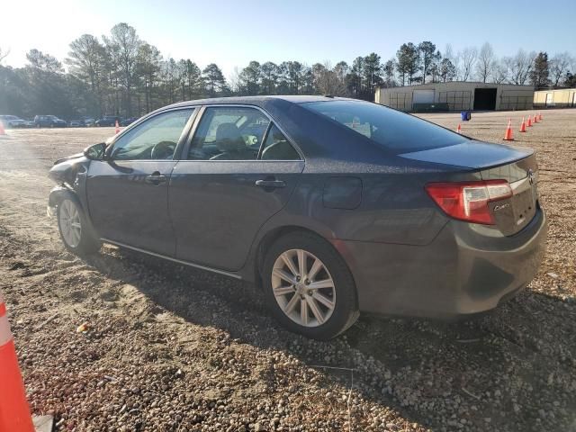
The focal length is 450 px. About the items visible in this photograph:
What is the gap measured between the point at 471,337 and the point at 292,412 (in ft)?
4.59

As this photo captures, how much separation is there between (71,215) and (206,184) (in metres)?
2.30

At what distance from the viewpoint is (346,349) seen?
9.91 feet

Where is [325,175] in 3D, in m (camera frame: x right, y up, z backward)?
(0.24, 0.26, -2.88)

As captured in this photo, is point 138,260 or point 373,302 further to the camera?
point 138,260

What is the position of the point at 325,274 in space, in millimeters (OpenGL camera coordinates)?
(247, -384, -2986)

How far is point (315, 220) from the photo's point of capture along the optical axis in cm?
288

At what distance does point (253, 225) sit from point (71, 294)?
1.92 metres

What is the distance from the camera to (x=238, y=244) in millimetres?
3381

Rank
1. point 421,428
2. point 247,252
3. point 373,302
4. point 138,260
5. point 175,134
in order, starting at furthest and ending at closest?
point 138,260, point 175,134, point 247,252, point 373,302, point 421,428

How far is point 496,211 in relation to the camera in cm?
255

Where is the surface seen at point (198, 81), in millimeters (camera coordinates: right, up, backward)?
(-15778, 23706, -79562)

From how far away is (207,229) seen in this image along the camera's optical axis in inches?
141

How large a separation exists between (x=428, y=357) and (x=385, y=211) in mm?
1030

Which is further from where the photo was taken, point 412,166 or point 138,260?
point 138,260

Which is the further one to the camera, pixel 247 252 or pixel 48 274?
pixel 48 274

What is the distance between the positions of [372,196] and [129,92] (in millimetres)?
78517

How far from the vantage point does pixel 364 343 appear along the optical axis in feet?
10.1

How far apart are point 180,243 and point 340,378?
70.6 inches

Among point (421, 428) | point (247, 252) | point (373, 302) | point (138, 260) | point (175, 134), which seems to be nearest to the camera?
point (421, 428)

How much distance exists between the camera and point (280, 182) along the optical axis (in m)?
3.08

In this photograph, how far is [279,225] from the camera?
308 cm

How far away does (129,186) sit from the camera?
13.7 feet
